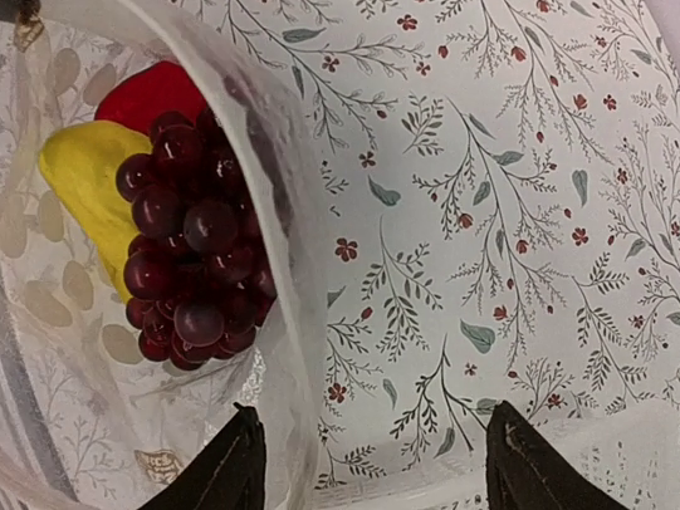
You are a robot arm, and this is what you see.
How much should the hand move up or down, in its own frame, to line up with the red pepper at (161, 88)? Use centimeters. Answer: 5.6 up
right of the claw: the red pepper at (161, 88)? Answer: No.
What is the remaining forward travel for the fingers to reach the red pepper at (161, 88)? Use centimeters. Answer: 15.7
